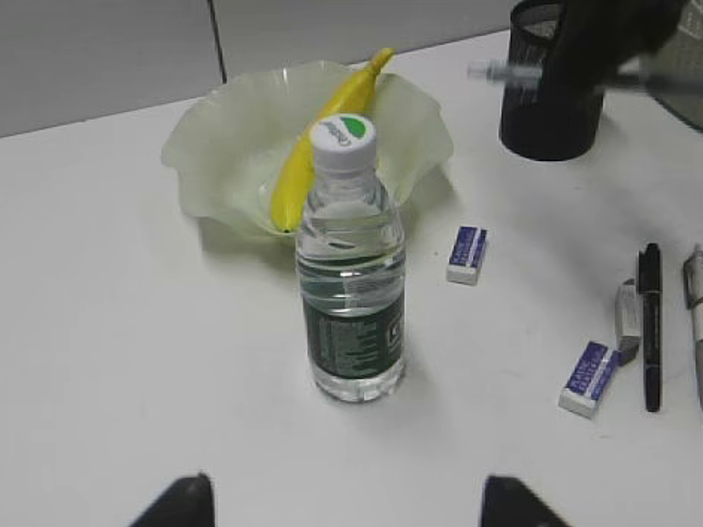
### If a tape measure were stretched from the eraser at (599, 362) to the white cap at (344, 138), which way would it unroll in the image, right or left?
left

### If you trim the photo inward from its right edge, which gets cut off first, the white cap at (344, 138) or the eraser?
the eraser

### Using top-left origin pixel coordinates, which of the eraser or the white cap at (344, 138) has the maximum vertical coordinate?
the eraser

